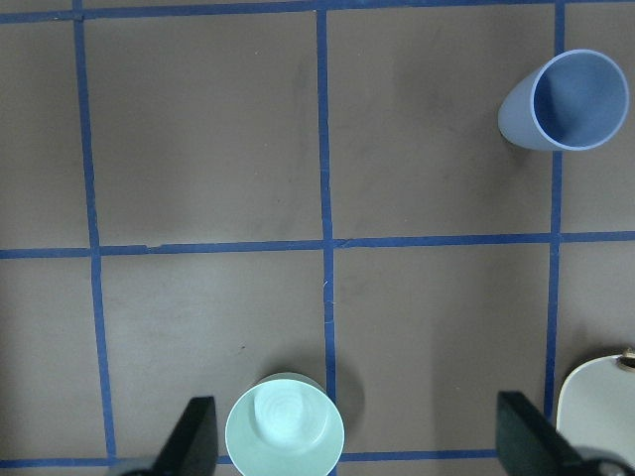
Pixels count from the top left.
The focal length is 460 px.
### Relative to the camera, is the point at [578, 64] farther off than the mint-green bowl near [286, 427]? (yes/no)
no

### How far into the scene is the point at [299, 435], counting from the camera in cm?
50.6 centimetres

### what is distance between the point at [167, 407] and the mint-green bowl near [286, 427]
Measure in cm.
13.2 centimetres

